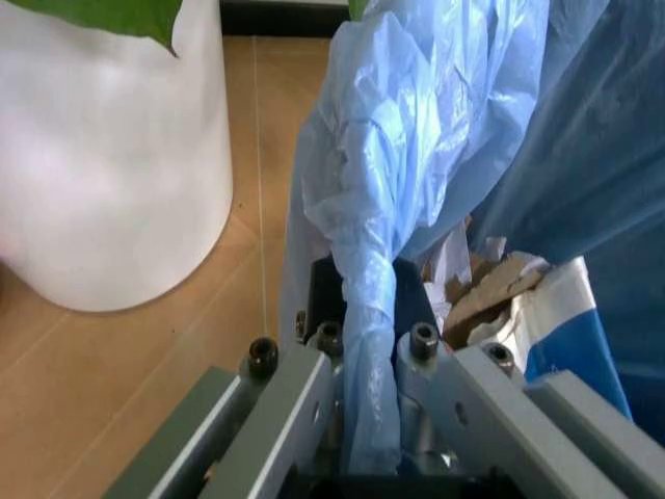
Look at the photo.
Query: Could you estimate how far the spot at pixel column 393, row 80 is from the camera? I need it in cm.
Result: roughly 10.2 cm
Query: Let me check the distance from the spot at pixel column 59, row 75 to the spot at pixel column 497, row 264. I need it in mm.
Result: roughly 332 mm
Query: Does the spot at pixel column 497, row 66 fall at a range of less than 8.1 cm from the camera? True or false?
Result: false
